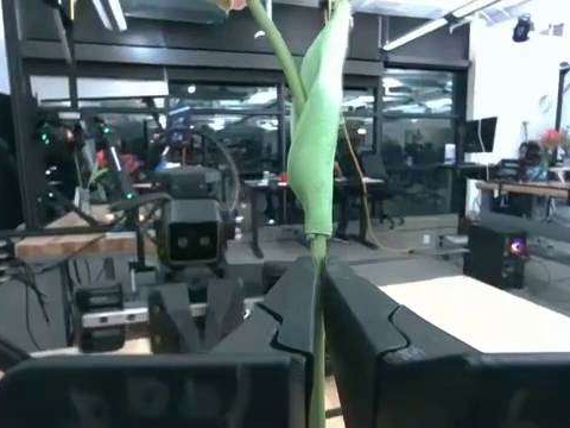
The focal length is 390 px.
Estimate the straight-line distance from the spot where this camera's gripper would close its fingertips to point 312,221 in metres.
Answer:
0.016

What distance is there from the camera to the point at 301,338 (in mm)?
63

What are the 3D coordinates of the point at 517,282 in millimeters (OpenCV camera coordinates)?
(1808, 530, 2960)

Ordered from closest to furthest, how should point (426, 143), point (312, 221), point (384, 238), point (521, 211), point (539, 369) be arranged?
1. point (539, 369)
2. point (312, 221)
3. point (521, 211)
4. point (384, 238)
5. point (426, 143)

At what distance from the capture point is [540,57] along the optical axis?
16.566ft

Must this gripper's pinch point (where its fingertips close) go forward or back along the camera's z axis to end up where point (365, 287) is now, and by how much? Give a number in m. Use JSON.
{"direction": "back", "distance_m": 0.026}

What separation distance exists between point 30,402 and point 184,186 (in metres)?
0.318

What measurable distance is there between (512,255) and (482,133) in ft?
4.389

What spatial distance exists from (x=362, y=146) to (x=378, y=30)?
57.38 inches

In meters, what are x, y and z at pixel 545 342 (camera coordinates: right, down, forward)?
(0.209, 0.103, 0.304)

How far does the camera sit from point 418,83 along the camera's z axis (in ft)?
16.772

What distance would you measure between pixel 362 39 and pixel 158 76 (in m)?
2.513

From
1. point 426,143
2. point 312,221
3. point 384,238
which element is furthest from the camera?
point 426,143

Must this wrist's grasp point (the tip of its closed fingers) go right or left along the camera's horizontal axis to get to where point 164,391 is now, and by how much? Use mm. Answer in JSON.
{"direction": "left", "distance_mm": 23}

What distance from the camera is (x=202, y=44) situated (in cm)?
431.9

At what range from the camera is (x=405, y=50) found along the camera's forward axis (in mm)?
4994

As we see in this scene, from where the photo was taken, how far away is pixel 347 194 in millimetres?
4409

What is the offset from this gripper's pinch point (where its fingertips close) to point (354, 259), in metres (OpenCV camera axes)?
(0.674, 0.430, 3.694)

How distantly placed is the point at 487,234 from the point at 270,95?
2.915m

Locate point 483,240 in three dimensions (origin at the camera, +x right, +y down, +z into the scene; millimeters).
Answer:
(1638, 218, 3140)

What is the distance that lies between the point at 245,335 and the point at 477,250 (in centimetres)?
354.2

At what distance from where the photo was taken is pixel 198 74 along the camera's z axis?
4432 mm

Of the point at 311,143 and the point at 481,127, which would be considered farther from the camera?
the point at 481,127

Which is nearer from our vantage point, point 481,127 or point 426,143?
point 481,127

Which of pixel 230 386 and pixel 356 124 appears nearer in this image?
pixel 230 386

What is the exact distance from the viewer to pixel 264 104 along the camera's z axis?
4.703 metres

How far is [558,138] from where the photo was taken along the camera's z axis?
116.69 inches
